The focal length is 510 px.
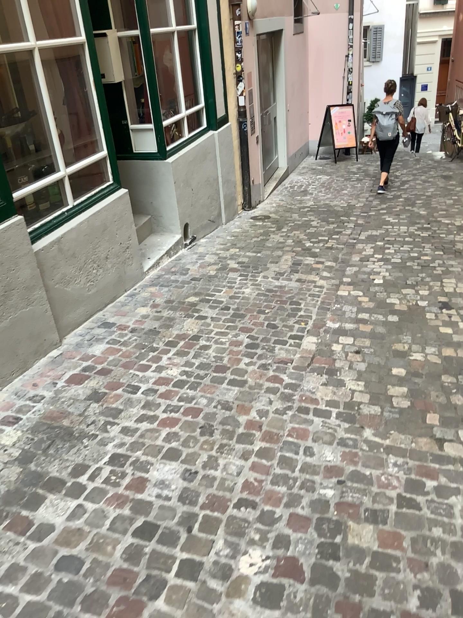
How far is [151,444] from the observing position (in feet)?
7.56

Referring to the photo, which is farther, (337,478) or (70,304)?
(70,304)

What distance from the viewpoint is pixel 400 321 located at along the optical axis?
340 cm

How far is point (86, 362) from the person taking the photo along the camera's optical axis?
2.99 meters

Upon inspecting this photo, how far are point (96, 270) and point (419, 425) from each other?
2320mm

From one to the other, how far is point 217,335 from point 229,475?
4.17ft

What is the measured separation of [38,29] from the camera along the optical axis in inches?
128

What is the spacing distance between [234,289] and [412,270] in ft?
5.00

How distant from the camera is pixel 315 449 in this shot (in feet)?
7.38

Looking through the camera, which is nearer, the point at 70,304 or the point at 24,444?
the point at 24,444

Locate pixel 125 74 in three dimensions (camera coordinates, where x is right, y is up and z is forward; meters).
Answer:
(-0.91, 1.97, 4.44)

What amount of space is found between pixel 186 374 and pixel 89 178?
5.73ft

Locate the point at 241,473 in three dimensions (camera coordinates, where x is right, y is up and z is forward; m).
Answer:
(0.04, -0.71, 2.13)

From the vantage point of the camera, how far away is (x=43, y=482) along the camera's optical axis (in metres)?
2.07

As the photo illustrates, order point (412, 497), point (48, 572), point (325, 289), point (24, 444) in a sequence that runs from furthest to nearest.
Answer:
point (325, 289) > point (24, 444) > point (412, 497) > point (48, 572)

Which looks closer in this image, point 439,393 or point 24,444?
point 24,444

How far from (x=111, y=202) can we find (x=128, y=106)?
4.25ft

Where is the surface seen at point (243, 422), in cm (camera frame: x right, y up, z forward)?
(6, -57, 245)

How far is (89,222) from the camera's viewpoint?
11.4ft

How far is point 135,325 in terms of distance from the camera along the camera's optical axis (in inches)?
135

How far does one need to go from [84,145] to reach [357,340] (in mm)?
2299

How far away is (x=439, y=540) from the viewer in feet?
5.80

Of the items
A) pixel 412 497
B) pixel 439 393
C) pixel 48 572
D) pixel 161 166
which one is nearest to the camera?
pixel 48 572
